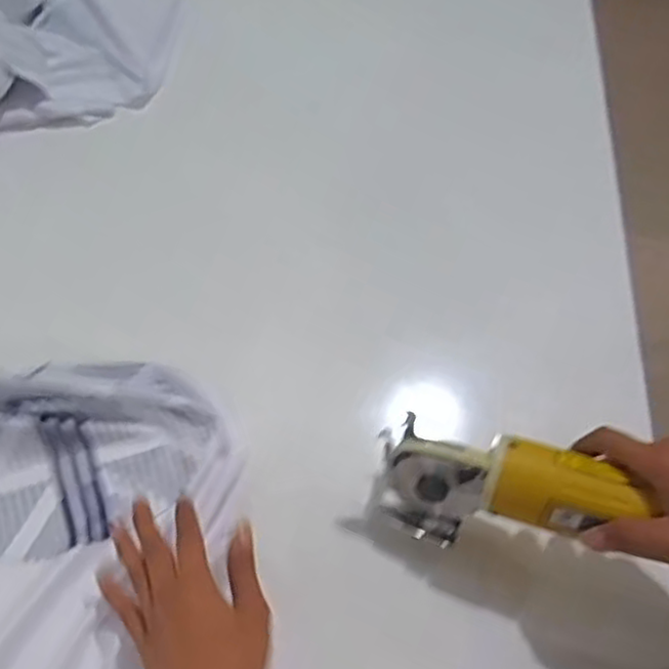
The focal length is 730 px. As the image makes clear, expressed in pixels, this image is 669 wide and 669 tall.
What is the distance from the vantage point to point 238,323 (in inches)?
46.83

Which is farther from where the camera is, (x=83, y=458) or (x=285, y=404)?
(x=285, y=404)

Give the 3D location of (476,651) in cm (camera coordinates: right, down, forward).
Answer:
(10.9, 24.3, 54.2)

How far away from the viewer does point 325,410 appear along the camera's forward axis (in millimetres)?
1430

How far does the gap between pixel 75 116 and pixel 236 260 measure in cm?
35.4

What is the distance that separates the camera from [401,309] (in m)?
1.352

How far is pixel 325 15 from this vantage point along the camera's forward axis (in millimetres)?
1183

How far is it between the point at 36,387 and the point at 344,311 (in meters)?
0.831

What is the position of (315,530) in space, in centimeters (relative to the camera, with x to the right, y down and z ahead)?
(-1.6, 15.9, 57.4)

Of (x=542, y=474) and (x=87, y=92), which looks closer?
(x=542, y=474)

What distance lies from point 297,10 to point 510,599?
0.957 m

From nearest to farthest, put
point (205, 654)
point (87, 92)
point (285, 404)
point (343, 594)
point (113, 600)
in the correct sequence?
point (205, 654) < point (113, 600) < point (343, 594) < point (87, 92) < point (285, 404)

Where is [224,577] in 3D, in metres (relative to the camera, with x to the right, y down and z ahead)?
(-0.076, 0.168, 0.484)

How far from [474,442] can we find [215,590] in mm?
1096

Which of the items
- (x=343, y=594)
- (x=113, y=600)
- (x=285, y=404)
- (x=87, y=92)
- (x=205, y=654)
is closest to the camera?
(x=205, y=654)

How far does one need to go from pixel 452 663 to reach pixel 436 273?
87.5cm

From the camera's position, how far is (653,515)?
1.602ft

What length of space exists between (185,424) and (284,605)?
172mm

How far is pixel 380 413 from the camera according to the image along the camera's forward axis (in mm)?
1464

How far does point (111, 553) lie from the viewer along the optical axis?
531mm

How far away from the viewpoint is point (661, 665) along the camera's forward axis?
1.806 ft

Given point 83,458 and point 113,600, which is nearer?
point 113,600

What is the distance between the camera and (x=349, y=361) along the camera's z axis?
1384 mm
